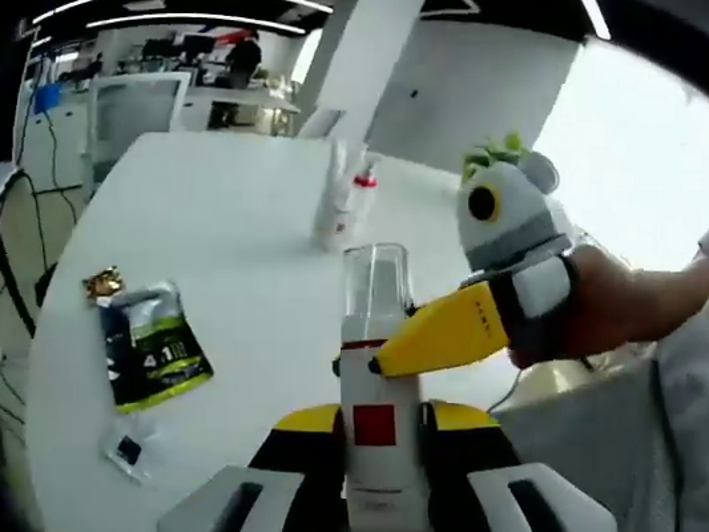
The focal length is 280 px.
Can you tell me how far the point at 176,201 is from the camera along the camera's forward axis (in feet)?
1.524

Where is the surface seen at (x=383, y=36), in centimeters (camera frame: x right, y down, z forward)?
(22.0, -246.5, 228.1)

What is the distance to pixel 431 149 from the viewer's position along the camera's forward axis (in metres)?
3.017

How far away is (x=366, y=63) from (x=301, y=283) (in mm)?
2995

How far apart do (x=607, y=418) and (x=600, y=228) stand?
248.3 cm

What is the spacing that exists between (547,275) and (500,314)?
0.104 feet

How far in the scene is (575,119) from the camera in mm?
1731

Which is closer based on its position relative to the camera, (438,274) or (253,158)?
(438,274)

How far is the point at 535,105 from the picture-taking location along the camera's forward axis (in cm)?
201.0

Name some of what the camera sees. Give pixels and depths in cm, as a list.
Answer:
- white table (224, 224): 45.6 cm
- bottle (378, 395): 8.8 cm

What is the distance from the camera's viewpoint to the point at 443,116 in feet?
9.273

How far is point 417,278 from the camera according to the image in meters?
0.505

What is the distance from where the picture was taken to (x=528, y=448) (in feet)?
0.671

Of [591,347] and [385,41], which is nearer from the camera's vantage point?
[591,347]

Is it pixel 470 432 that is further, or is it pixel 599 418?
pixel 599 418

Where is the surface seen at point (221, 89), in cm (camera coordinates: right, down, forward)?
(-151.8, -191.7, 241.0)

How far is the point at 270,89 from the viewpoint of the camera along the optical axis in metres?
4.327

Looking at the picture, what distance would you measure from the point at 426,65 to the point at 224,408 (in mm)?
3908
